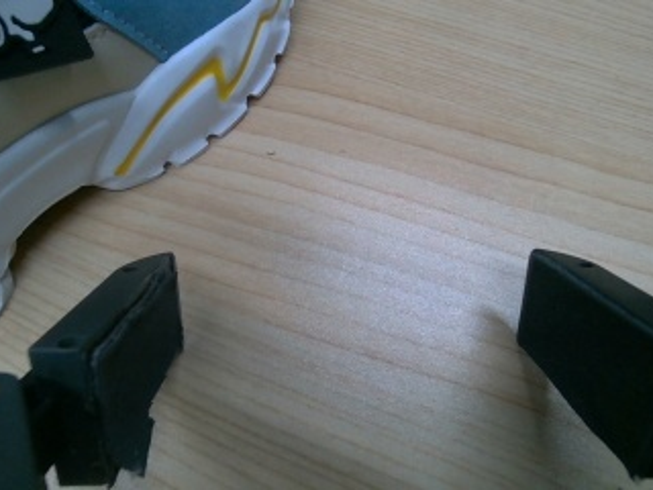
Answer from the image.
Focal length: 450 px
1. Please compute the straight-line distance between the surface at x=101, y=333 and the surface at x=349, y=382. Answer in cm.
5.7 cm
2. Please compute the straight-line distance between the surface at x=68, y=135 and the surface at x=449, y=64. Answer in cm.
11.7 cm
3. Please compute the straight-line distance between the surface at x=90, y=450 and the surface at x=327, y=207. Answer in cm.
8.0 cm
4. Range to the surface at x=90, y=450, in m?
0.059 m
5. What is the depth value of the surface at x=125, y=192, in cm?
12.3 cm
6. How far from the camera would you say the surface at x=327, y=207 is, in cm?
12.1 cm
